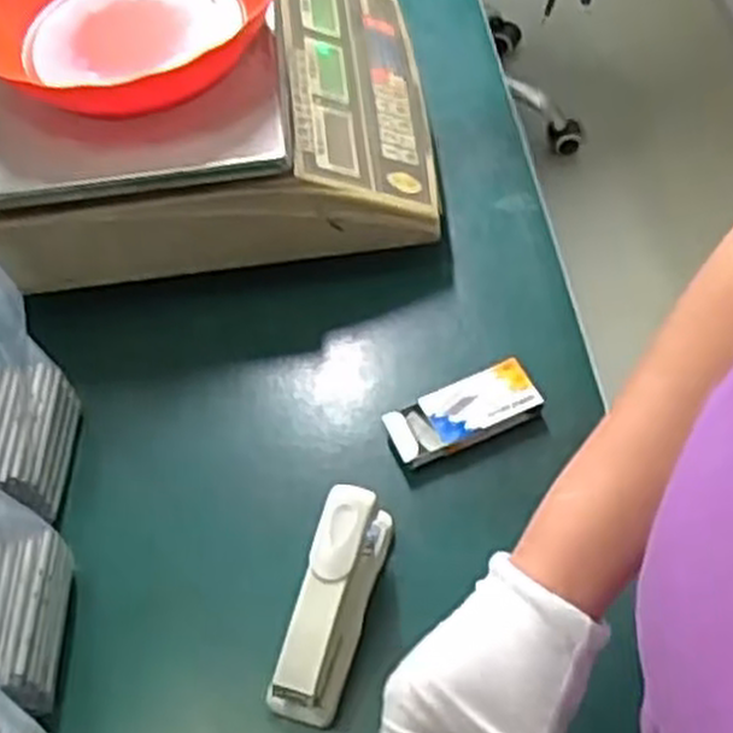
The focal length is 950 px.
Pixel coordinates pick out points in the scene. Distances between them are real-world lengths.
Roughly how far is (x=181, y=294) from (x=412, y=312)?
161 mm

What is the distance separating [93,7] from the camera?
667mm

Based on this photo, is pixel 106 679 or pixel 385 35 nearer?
pixel 106 679

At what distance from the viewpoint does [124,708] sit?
0.518 meters

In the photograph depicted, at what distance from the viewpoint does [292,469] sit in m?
0.590

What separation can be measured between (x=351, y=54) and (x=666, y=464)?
45.1 cm

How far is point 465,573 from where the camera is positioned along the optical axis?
1.839 feet

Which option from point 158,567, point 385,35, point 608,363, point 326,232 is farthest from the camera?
point 608,363

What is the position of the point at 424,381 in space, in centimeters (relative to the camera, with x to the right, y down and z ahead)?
(3.6, 0.9, 59.8)

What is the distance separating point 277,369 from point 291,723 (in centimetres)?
23.1

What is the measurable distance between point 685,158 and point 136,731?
1647 mm

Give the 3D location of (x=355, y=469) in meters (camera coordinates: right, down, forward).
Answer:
(-0.007, 0.063, 0.579)

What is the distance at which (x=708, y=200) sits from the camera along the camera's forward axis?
189.5 centimetres

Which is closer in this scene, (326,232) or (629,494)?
(629,494)

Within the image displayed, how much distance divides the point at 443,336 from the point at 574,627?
30.3 centimetres

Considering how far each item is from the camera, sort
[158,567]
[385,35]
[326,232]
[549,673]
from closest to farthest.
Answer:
1. [549,673]
2. [158,567]
3. [326,232]
4. [385,35]

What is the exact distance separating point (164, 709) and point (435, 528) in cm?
18.3

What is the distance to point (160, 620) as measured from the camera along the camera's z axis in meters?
0.543

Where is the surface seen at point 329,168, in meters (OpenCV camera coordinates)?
(-0.024, -0.129, 0.619)

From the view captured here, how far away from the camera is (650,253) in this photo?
1.672m

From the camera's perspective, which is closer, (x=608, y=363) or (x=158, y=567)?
(x=158, y=567)

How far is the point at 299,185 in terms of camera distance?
1.976ft

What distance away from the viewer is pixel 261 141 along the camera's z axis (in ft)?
1.953
